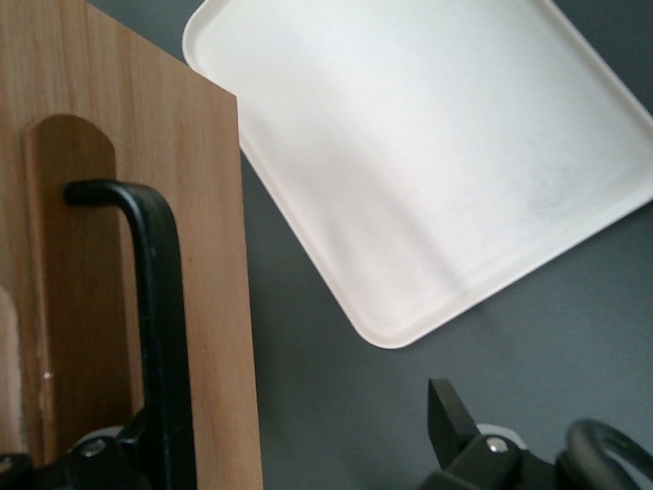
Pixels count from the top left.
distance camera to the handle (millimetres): 113
